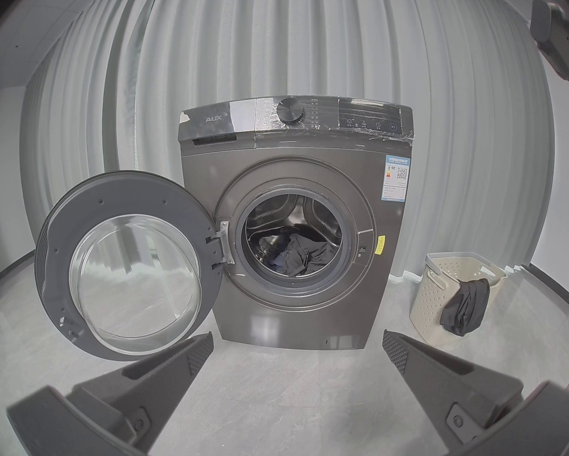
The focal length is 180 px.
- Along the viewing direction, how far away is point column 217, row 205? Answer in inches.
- Around 18.9 inches.
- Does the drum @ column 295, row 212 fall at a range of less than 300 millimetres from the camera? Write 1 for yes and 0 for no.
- 0
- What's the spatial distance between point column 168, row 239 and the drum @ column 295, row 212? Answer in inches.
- Approximately 19.3 inches.
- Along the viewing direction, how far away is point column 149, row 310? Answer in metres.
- Looks like 0.350 metres.
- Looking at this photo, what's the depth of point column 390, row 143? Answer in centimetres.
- Approximately 36.6 centimetres.
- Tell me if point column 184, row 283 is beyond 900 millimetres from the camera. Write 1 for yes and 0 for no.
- 0
